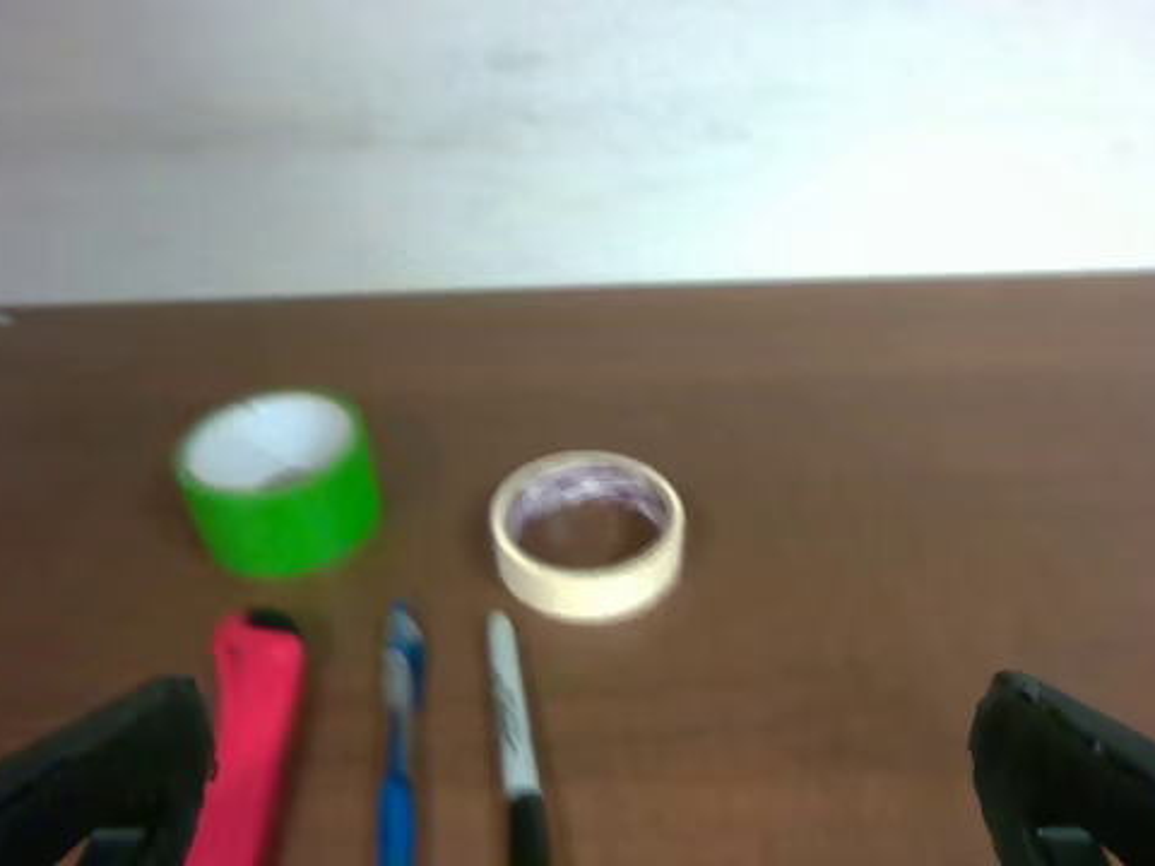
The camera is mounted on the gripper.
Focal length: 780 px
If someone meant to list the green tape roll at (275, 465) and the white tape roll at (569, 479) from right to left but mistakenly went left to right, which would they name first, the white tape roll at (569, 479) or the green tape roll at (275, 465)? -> the green tape roll
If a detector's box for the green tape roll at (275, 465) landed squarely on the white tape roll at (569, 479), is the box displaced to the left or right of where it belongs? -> right
